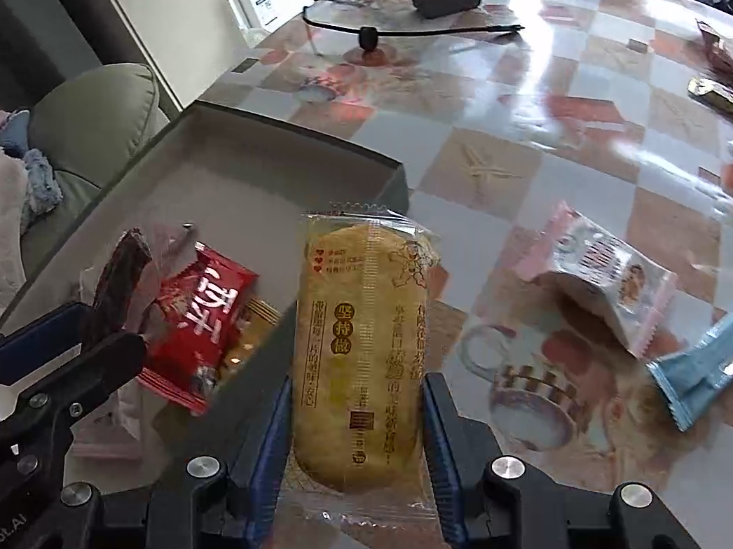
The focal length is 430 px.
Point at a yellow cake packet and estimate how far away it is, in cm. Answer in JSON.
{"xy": [363, 343], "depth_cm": 11.5}
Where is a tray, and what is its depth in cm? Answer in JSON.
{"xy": [282, 147], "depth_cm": 28.6}
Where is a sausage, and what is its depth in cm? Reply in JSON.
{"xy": [121, 273], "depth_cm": 16.8}
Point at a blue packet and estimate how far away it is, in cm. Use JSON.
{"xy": [717, 357], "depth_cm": 15.2}
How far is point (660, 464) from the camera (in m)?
0.150
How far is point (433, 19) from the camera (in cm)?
37.3
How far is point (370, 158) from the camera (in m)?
0.245
